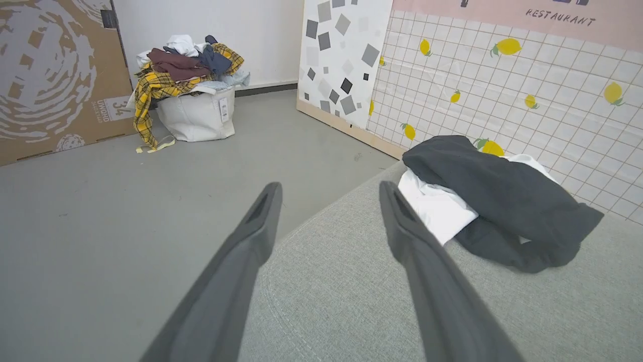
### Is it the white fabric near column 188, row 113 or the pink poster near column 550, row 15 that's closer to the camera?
pink poster

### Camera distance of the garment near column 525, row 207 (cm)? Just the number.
27.1

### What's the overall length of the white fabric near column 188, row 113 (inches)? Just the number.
13.2

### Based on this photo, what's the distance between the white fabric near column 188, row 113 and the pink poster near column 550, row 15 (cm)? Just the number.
137.4

